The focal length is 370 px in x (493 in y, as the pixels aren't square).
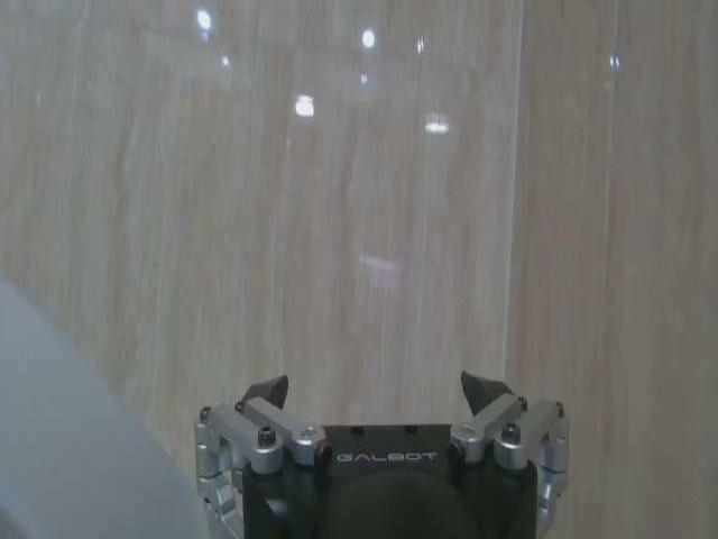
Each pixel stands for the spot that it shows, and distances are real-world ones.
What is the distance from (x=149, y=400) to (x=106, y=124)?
36.9cm

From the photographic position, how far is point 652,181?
0.322 meters

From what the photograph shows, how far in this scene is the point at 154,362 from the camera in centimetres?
60.2

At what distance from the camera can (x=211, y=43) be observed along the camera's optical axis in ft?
2.091

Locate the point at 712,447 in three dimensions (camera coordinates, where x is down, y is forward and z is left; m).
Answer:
(0.095, 0.250, -0.249)

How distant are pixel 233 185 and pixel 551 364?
53.9cm

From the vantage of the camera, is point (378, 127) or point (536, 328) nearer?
point (536, 328)

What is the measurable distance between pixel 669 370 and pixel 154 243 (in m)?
0.700

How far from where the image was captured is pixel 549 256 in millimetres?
496

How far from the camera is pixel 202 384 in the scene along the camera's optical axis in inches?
23.69

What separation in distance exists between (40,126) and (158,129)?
20.3 cm

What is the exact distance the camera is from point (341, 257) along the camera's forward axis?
620mm

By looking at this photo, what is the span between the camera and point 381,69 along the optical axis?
63.8 cm

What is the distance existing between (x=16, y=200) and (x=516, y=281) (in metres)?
0.856

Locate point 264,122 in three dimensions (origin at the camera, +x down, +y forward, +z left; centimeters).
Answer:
(-19.4, 63.4, 17.1)

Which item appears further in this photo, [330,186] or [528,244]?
[330,186]

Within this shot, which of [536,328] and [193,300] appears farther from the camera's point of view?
[193,300]

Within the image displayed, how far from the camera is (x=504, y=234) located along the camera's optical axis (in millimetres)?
613

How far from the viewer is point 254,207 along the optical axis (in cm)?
62.7

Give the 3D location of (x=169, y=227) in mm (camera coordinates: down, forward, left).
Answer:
(-55, 622, 332)

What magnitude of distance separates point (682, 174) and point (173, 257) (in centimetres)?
67.4
